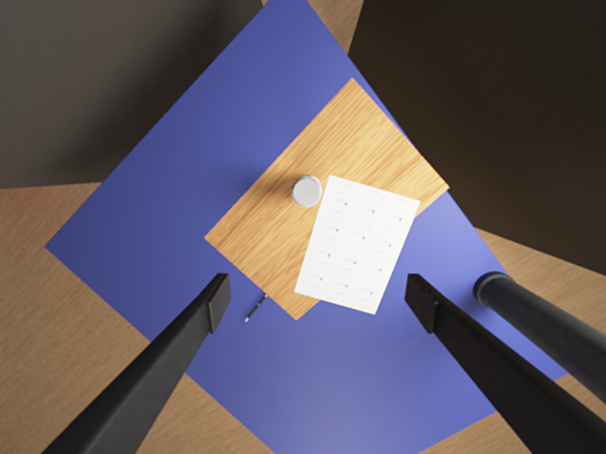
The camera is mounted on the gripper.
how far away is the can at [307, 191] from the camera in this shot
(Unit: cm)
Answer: about 41.4 cm
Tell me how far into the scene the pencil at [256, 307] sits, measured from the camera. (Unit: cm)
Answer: about 61.5 cm
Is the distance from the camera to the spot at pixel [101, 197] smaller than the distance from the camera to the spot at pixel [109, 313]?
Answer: yes
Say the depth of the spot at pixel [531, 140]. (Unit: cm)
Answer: about 63.2 cm
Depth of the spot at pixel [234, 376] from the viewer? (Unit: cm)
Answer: about 67.8 cm
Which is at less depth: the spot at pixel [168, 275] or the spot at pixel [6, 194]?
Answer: the spot at pixel [168, 275]
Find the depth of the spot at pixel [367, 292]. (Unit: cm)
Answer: about 59.9 cm
